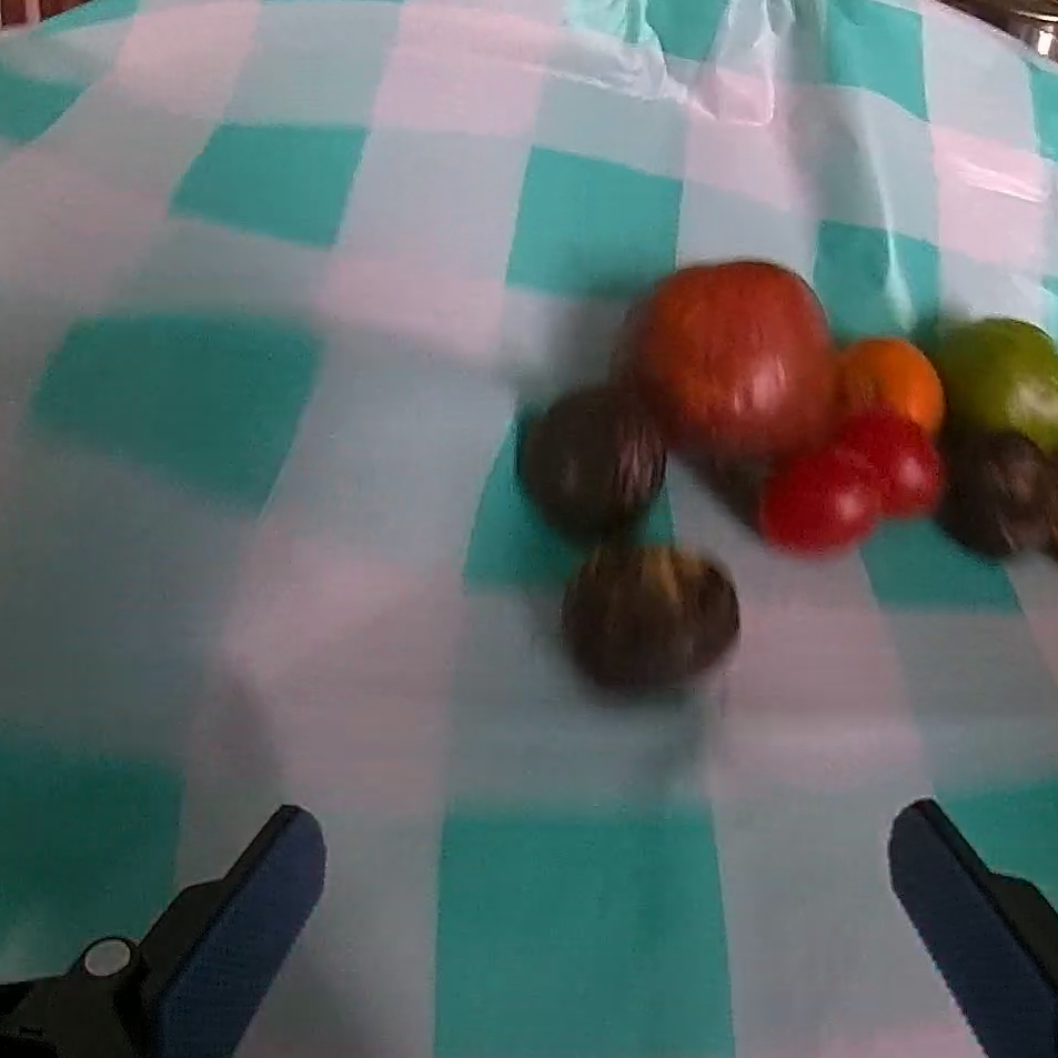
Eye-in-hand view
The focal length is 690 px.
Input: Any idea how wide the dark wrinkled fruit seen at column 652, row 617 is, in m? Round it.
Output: Edge to edge, the dark wrinkled fruit seen at column 652, row 617 spans 0.04 m.
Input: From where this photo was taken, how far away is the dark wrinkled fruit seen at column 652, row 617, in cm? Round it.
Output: From where the picture was taken, the dark wrinkled fruit seen at column 652, row 617 is about 15 cm away.
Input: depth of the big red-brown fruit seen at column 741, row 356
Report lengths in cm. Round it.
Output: Seen from the camera, the big red-brown fruit seen at column 741, row 356 lies at a depth of 16 cm.
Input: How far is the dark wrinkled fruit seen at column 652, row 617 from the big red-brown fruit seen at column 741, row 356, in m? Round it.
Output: distance from the dark wrinkled fruit seen at column 652, row 617 to the big red-brown fruit seen at column 741, row 356 is roughly 0.07 m
